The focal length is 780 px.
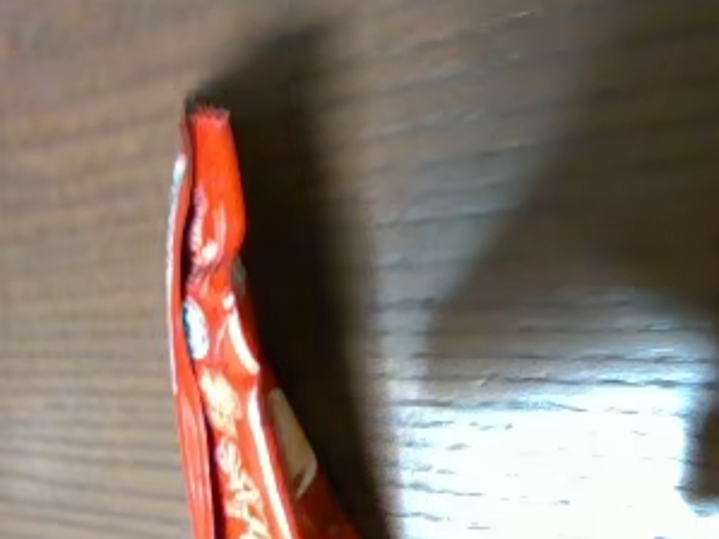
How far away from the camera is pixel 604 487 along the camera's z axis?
0.10 m

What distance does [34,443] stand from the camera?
0.17m

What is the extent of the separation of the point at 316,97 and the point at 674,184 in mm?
49

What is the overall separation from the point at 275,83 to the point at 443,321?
0.04 meters

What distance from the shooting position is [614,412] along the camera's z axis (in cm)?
10.1

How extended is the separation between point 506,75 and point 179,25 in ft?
0.17

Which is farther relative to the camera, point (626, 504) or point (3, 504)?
point (3, 504)

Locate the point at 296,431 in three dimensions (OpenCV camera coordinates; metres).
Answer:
(-0.009, 0.025, 0.120)

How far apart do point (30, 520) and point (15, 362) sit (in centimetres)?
4.0

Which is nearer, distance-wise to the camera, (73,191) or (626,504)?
(626,504)

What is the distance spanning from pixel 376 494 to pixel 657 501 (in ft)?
0.15

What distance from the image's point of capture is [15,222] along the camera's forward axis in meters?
0.15

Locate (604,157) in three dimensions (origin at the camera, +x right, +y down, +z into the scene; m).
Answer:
(0.030, -0.014, 0.093)

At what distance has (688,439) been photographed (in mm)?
97

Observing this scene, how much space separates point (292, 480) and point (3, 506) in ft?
0.33

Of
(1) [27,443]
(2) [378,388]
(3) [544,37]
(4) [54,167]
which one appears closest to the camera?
(3) [544,37]

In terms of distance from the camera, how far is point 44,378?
0.517 ft

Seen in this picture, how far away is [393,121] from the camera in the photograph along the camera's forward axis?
0.10 m

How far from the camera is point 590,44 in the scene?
91 mm

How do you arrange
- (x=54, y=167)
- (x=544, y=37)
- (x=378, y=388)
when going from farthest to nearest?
(x=54, y=167)
(x=378, y=388)
(x=544, y=37)

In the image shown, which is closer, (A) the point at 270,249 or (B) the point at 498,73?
(B) the point at 498,73

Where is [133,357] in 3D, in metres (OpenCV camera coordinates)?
(-0.040, 0.016, 0.143)

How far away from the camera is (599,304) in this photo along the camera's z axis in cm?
9.8
